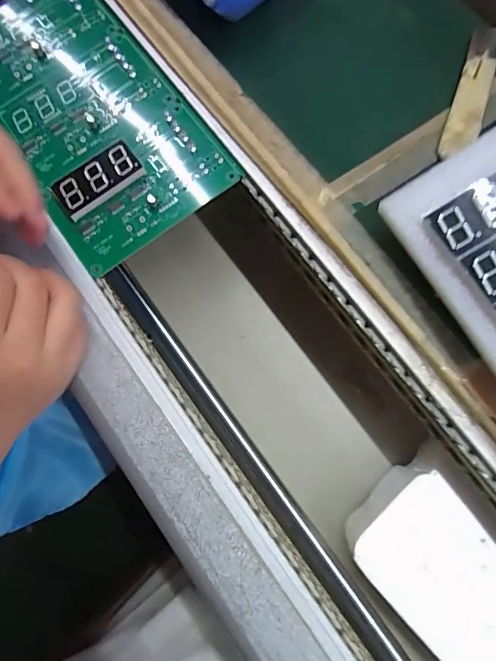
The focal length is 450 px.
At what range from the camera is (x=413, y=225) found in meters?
0.252

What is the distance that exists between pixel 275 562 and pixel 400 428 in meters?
0.168

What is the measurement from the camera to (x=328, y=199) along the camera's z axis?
0.950ft

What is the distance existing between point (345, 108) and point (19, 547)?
985mm

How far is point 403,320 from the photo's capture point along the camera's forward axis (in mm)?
279

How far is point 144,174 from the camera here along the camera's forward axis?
30.5cm

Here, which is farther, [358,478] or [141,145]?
[358,478]

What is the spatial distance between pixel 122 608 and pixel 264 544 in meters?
0.490

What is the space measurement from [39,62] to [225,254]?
20.9 centimetres

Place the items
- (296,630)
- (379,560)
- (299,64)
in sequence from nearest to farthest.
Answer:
(296,630)
(379,560)
(299,64)

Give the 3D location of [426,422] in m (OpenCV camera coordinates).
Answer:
(0.118, 0.061, 0.307)

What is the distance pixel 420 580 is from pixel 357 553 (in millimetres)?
43

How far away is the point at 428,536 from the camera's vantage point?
12.26 inches

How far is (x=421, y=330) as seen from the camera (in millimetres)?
275

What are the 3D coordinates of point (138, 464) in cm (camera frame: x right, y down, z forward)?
(-6.4, 7.8, 26.0)

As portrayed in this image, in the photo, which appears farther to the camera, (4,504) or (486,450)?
(4,504)

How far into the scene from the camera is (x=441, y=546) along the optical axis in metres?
0.310

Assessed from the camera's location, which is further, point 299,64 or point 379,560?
point 299,64

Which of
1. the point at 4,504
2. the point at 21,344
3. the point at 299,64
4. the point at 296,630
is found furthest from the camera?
the point at 4,504

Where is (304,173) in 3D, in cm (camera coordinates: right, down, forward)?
(3.6, -10.2, 29.2)

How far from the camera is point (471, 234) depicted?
23.6cm

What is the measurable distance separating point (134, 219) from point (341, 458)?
0.823 feet

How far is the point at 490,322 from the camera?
239mm
